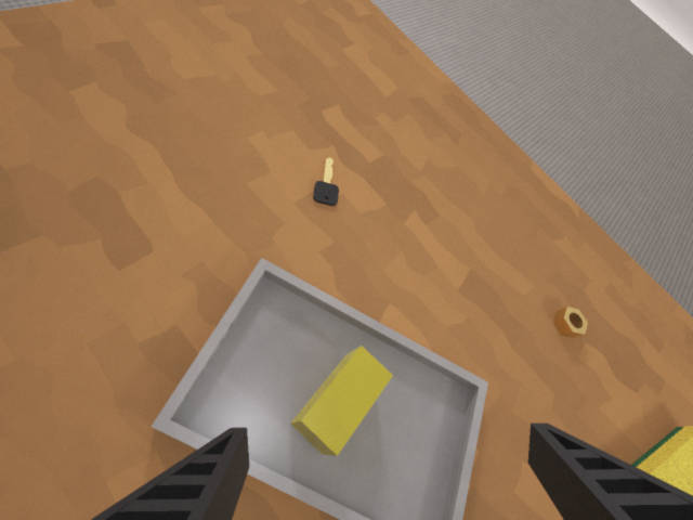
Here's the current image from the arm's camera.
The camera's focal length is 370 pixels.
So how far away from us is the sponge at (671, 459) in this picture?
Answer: 0.309 metres.
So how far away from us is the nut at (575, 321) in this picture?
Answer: 0.369 metres.
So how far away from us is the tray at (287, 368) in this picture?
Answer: 0.262 metres.
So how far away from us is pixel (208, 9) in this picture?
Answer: 0.400 metres.
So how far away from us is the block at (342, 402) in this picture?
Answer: 0.232 metres.
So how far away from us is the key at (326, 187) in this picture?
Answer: 0.343 metres.
